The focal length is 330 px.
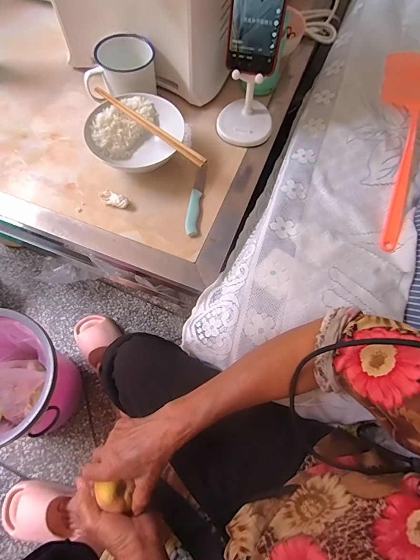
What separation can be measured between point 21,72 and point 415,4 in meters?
0.818

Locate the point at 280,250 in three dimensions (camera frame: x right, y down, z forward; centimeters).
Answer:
(10.2, -4.3, 47.5)

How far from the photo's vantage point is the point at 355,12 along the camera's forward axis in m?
0.687

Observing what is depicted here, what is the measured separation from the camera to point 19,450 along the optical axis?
0.849 m

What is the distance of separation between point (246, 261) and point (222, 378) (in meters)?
0.166

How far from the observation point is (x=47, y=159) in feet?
1.852

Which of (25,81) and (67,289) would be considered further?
(67,289)

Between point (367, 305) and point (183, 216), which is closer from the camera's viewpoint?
point (367, 305)

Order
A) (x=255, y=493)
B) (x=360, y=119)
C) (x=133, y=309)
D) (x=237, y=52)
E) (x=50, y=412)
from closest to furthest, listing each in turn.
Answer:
(x=255, y=493) → (x=237, y=52) → (x=360, y=119) → (x=50, y=412) → (x=133, y=309)

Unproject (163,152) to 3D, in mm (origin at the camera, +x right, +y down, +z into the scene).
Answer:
(-77, -210, 544)

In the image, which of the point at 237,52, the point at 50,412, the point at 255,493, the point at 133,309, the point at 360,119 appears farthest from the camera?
the point at 133,309

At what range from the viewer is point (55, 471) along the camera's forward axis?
32.86 inches

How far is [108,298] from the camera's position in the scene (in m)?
1.020

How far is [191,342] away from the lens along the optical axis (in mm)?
441

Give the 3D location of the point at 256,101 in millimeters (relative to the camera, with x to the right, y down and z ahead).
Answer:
(84, -325, 600)

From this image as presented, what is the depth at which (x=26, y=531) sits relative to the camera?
2.424 feet

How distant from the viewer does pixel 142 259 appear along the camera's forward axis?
1.628ft

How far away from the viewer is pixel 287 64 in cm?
69.4

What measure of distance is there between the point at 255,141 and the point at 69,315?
2.439ft

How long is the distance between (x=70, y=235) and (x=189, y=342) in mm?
252

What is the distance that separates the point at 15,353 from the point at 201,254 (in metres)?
0.559

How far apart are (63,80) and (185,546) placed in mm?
814

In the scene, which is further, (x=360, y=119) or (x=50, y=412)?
(x=50, y=412)
